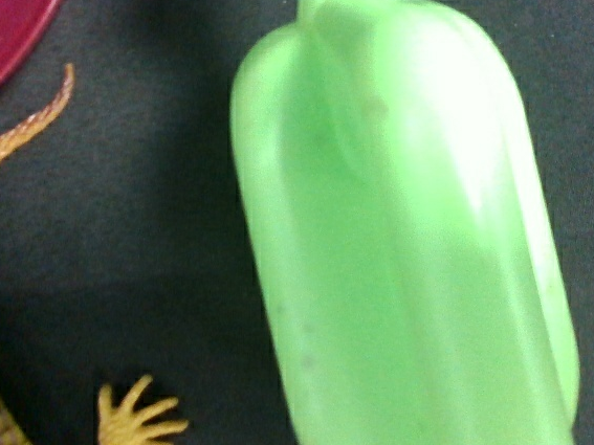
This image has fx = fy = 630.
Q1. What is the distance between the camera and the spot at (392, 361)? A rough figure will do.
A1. 11 cm

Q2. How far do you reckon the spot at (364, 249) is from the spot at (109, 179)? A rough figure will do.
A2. 12 cm

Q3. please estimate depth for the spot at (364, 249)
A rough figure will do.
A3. 12 cm

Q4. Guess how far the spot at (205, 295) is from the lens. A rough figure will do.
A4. 20 cm

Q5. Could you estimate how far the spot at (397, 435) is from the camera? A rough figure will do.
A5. 11 cm

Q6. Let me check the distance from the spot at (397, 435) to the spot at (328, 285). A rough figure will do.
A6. 3 cm

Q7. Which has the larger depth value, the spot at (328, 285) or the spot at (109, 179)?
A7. The spot at (109, 179)

